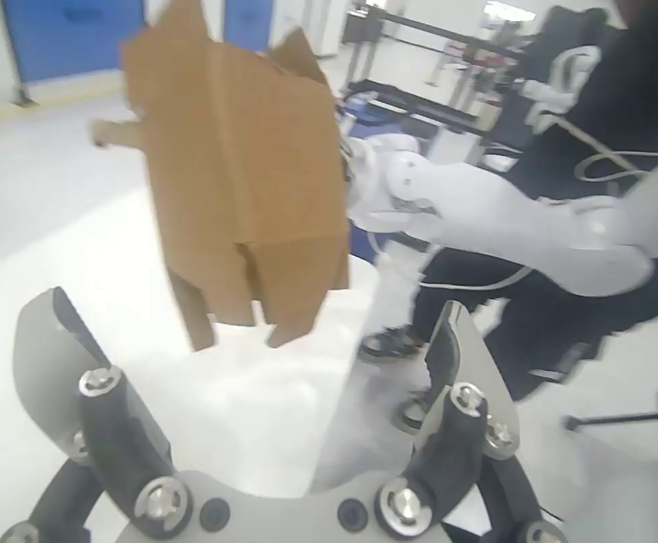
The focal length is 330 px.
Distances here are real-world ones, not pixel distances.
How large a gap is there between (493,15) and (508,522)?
7.59 metres

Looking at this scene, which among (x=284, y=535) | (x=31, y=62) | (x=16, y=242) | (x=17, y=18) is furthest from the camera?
(x=31, y=62)

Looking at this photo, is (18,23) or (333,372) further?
(18,23)

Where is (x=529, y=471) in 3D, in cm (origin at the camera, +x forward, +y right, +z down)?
(121.3, 74.7, 74.2)

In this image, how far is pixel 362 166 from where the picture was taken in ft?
1.13

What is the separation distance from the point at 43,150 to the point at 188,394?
2635 mm

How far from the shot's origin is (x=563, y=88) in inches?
102.63

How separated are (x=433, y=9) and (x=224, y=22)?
13.294ft

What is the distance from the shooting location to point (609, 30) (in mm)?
2506

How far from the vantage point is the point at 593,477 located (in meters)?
1.26

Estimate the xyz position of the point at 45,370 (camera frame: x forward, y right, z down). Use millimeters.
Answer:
(66, -66, 23)

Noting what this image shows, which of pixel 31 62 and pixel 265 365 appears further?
pixel 31 62

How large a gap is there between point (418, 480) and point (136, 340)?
48.5cm

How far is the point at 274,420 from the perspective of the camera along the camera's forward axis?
0.41 meters

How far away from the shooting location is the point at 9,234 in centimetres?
140.1

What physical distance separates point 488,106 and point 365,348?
1.43 metres

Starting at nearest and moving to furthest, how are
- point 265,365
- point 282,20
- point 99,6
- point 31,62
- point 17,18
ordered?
point 265,365
point 17,18
point 31,62
point 99,6
point 282,20

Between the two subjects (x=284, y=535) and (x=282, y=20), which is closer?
(x=284, y=535)

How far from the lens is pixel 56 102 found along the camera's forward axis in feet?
8.52

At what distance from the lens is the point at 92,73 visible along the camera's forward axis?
2.78 meters

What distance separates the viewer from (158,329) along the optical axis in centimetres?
46.5

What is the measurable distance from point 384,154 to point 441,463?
1.108 feet

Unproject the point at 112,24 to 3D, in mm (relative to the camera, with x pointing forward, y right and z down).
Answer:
(2739, -1964, -2276)
